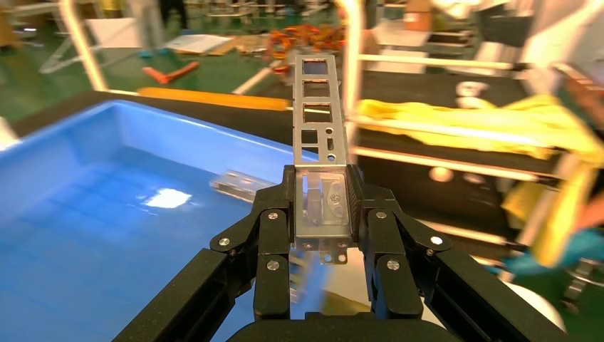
- Please estimate how far the spot at x=510, y=77 lies from the spot at x=277, y=278. Report lengths in centimetres. Round it. Digits only.
= 165
- What's the z-distance of the spot at x=242, y=281 from the camera in centimetres? Round it. Digits only.
= 11
- How far is the spot at x=510, y=77 from me, looking through this camera in centimetres? Round it. Digits only.
= 137
- Which object, the spot at x=277, y=278 or the spot at x=98, y=187, has more distance to the camera?
= spot at x=98, y=187
- If I'm looking through this camera, how far away is the spot at x=412, y=152 in centimetres? Round it. Digits only.
= 95
- The spot at x=167, y=302 is how far from the camera in centimetres? Round it. Digits only.
= 8
